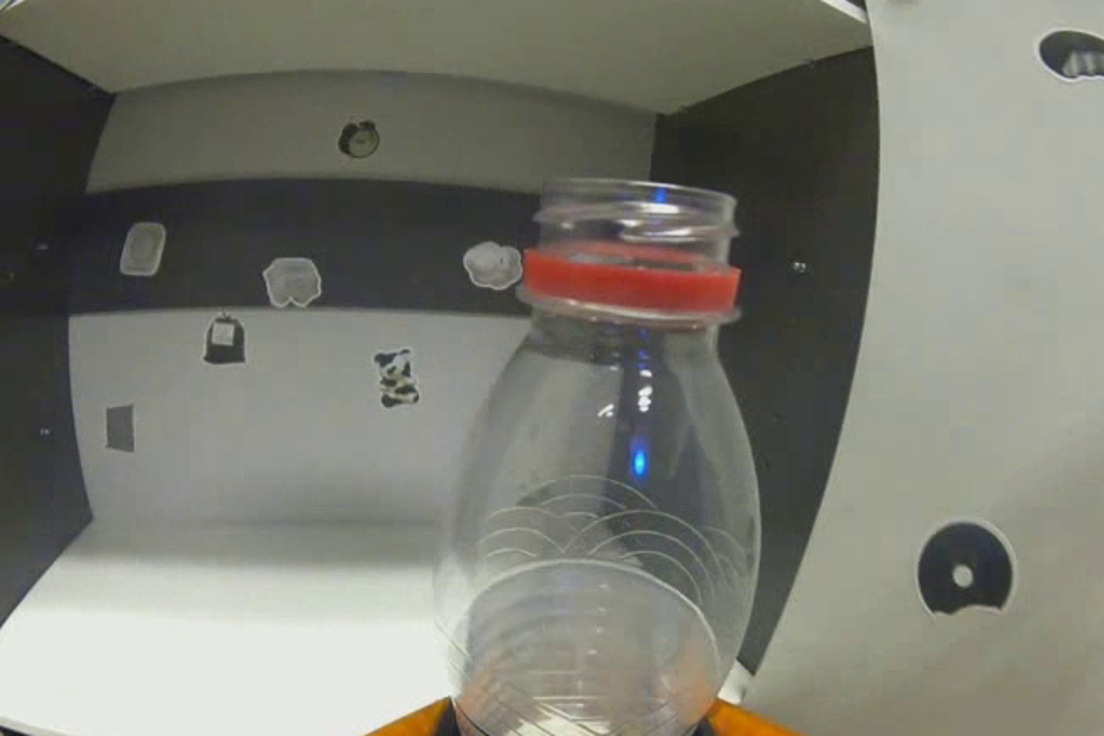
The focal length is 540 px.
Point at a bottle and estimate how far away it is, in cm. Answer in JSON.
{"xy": [596, 572], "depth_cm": 7.9}
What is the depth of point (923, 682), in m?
0.169
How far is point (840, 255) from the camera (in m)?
0.232
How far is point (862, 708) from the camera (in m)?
0.197
